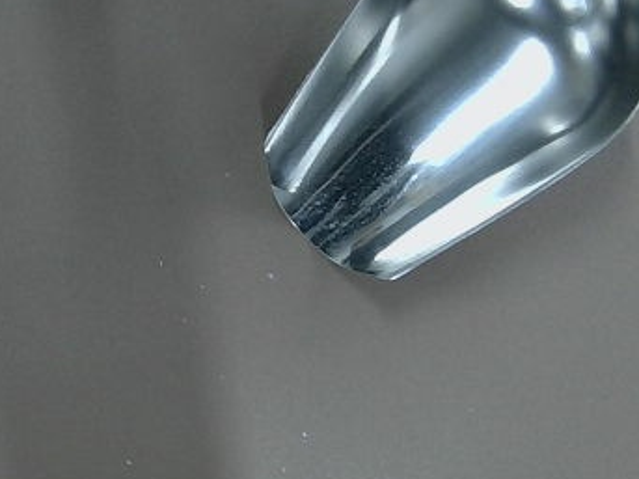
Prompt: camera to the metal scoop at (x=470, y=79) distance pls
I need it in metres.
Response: 0.312 metres

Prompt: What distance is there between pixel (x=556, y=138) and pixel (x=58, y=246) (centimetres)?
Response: 19.2 centimetres

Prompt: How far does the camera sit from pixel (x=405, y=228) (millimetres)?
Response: 318 millimetres

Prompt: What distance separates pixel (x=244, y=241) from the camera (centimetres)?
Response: 33.6 centimetres

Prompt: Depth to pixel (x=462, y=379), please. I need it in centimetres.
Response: 33.6 centimetres

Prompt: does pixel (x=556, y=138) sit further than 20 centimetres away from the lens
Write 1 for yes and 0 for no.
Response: 1

